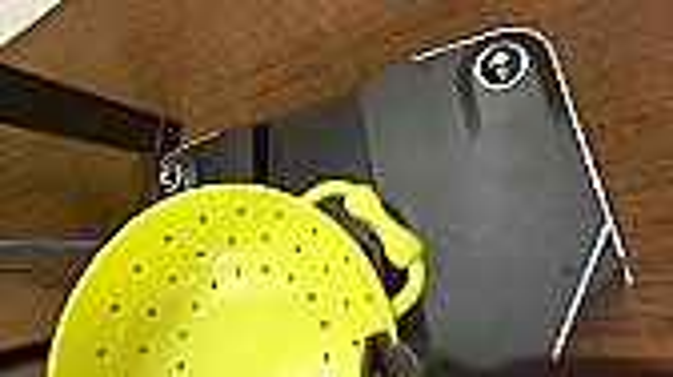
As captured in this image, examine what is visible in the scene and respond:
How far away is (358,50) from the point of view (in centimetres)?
77.3

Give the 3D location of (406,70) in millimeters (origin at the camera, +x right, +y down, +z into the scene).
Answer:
(92, -153, 469)

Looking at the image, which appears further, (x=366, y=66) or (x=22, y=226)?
(x=22, y=226)

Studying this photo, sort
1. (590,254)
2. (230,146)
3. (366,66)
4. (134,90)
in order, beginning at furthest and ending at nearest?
(134,90)
(366,66)
(230,146)
(590,254)

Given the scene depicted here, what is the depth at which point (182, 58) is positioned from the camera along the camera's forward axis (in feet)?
3.161

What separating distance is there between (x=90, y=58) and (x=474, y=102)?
111.5 centimetres

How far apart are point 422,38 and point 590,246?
0.490 metres

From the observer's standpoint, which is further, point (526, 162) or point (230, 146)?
point (230, 146)

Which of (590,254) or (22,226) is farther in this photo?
(22,226)

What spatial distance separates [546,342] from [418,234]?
15.7 centimetres

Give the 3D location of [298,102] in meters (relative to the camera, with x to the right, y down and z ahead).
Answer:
(-0.081, -0.189, 0.794)

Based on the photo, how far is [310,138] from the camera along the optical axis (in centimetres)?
58.7

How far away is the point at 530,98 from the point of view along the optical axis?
396mm

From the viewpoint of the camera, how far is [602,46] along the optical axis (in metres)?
0.488

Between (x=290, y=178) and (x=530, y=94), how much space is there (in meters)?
0.353

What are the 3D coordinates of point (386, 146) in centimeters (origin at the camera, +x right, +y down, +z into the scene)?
(6.5, -5.3, 45.9)

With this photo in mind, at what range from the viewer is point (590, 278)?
1.117ft

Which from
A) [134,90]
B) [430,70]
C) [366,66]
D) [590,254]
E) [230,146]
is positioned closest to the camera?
[590,254]

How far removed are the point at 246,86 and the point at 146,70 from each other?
33.5 centimetres

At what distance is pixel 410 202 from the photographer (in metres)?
0.430

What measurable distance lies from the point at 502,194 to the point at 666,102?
0.841 feet

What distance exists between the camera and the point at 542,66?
15.62 inches

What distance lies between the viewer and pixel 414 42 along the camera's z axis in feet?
2.273
